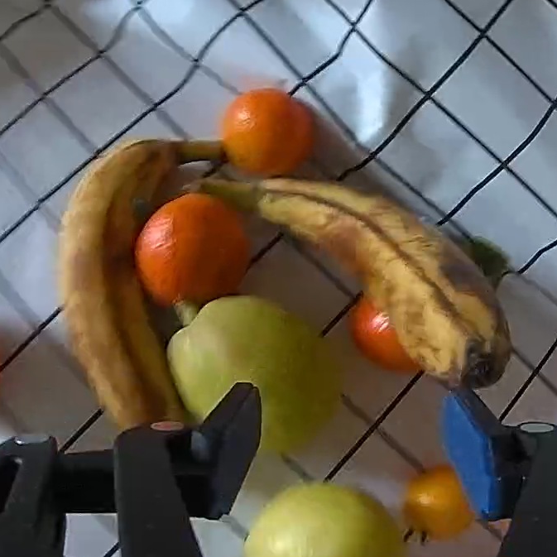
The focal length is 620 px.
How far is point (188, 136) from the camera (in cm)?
30.0
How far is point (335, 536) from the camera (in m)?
0.206
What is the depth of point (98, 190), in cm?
24.9
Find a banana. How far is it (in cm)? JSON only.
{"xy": [441, 305], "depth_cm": 23.1}
